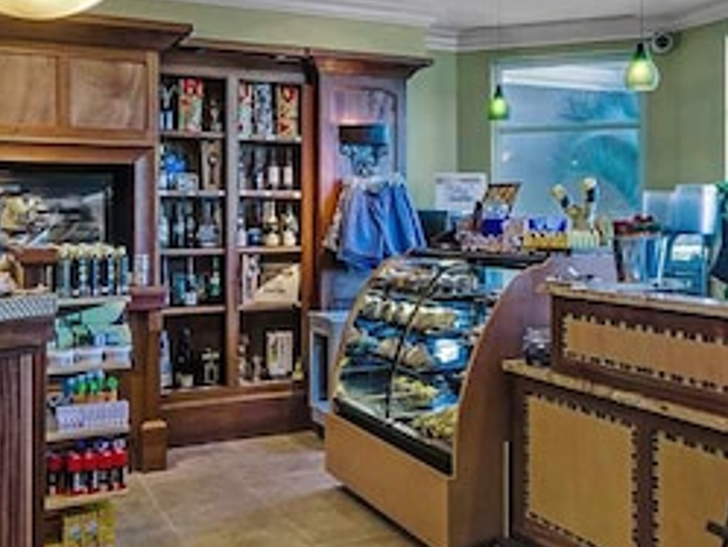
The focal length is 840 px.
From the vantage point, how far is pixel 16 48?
185 inches

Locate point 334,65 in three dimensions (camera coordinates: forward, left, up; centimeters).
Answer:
(586, 21, 150)

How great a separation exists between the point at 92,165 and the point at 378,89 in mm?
2183

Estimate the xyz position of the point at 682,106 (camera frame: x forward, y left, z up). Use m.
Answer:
(6.55, -2.53, 1.34)

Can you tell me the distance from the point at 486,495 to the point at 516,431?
0.32 metres

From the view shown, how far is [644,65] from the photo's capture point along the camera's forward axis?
15.2ft

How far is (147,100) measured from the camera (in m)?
5.02

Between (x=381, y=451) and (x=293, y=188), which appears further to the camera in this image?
(x=293, y=188)

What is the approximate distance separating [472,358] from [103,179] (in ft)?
9.17

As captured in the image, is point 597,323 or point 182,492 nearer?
point 597,323

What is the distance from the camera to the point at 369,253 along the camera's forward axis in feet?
19.5

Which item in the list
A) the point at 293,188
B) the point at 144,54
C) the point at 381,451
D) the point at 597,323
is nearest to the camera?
the point at 597,323

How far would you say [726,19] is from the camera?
613 cm

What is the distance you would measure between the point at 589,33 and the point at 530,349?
4044 mm

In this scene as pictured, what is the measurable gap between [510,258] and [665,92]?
11.9 ft

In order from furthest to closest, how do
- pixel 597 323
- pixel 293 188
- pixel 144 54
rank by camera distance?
pixel 293 188 > pixel 144 54 > pixel 597 323

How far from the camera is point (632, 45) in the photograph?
6684 millimetres

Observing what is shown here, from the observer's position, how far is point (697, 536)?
110 inches

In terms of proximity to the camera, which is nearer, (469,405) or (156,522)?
(469,405)

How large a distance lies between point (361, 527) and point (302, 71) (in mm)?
3186

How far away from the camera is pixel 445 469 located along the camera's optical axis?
3.71 meters

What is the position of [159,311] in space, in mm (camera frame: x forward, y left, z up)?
(4789, 1165, -199)

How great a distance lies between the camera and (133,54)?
4972 millimetres
